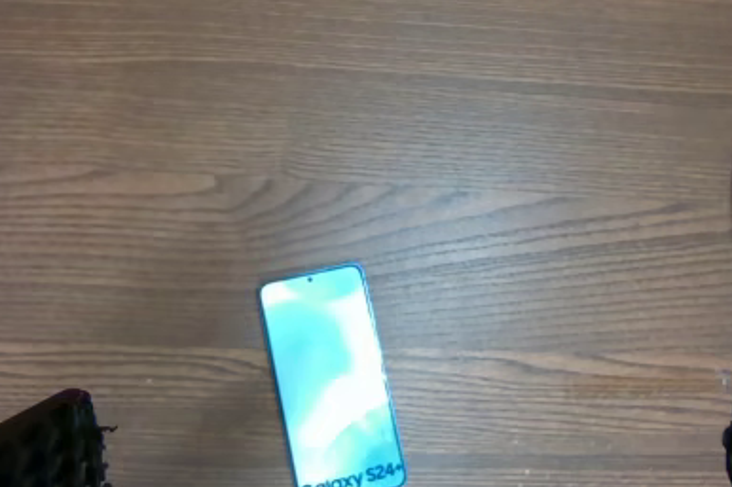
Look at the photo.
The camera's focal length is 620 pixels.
required lateral move for the phone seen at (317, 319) ... Left.
